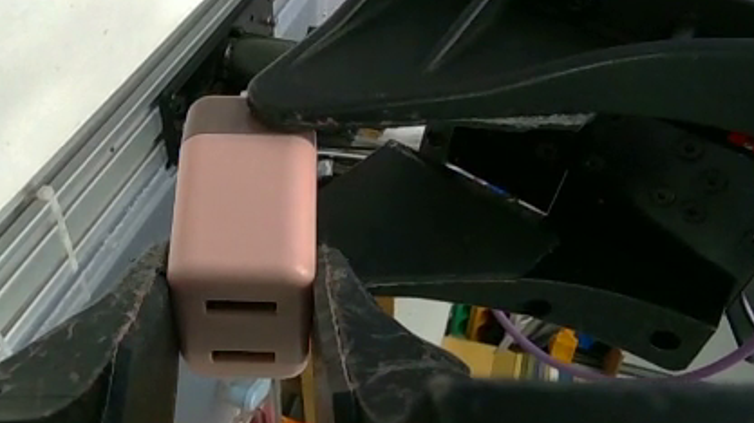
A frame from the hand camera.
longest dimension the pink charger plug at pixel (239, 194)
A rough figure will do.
Approximately 2 in
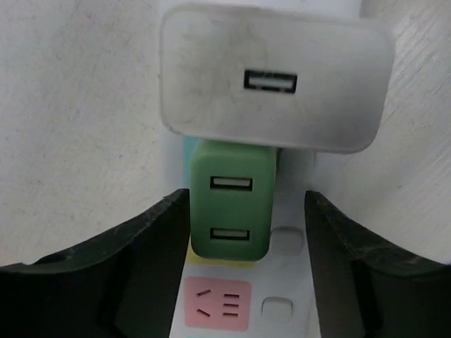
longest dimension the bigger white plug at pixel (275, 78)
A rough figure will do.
Approximately 2 in
